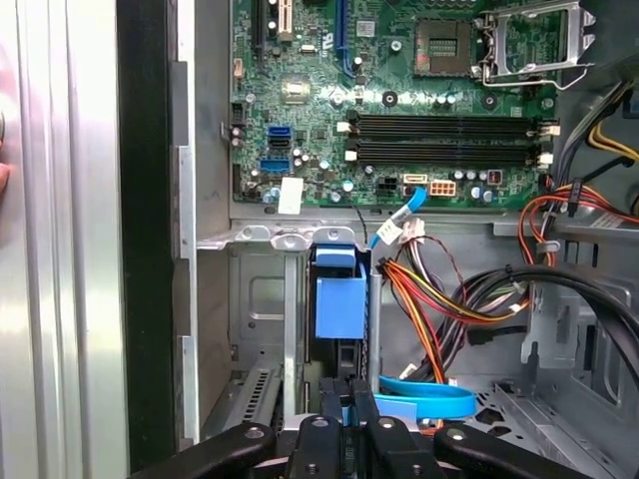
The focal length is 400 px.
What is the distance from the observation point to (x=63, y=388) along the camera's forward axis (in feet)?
1.121

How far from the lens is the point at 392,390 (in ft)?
0.716

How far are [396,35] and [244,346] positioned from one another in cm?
27.3

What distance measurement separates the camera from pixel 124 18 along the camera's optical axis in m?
0.144

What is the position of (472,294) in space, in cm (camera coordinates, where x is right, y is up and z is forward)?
(10.6, -3.5, 27.3)

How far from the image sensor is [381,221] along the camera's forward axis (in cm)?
31.7

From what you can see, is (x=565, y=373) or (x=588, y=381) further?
(x=588, y=381)

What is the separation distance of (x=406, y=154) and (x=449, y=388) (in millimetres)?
171

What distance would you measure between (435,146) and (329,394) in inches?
8.43

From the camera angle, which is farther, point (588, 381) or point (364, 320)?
point (588, 381)

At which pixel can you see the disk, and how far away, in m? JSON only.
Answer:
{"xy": [339, 293], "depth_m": 0.168}

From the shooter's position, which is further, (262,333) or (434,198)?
(262,333)

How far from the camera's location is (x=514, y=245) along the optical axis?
31.7cm

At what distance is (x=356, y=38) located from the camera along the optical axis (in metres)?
0.294

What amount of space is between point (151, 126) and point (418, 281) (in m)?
0.179

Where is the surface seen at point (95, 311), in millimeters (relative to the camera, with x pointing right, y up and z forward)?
(-192, -57, 335)

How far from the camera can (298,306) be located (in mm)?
175

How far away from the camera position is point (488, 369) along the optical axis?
331 mm
